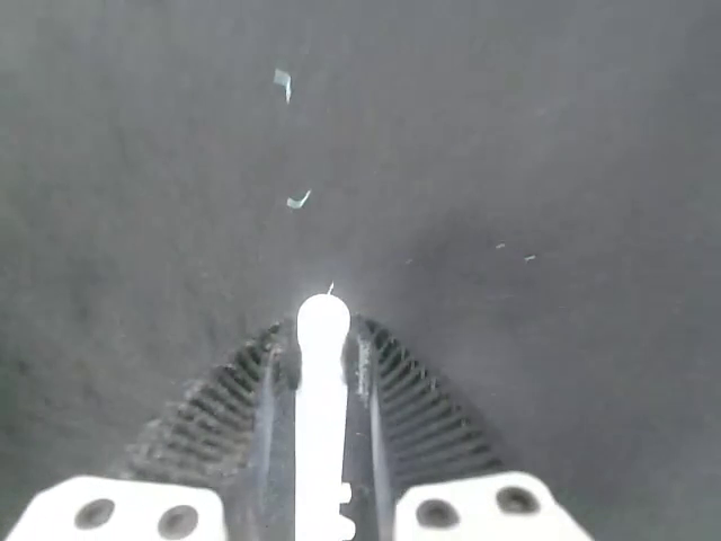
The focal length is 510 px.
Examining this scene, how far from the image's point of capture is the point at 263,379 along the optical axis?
0.11 meters

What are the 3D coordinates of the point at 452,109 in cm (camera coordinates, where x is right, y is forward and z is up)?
(3.1, 16.1, 4.8)

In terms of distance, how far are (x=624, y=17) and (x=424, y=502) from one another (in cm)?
15.6

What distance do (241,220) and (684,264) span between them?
150 millimetres

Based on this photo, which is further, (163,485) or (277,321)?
(277,321)

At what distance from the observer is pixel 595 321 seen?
6.98 inches

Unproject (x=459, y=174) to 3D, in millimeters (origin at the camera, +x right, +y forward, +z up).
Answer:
(34, 165, 29)

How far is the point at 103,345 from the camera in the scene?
0.17m

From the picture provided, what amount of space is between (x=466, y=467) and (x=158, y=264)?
0.12 m

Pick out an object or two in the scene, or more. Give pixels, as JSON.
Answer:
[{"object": "slim white stick", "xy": [321, 434]}]

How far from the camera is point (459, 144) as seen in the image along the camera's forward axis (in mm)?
163

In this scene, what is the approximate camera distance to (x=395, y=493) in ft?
0.26

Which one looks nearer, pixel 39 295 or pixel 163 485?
pixel 163 485

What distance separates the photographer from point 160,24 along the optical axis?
151 millimetres

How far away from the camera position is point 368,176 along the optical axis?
0.16 meters

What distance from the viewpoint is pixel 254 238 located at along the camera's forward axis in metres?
0.17

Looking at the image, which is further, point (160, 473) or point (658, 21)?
point (658, 21)

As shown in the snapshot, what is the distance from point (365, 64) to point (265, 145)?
3.9 cm
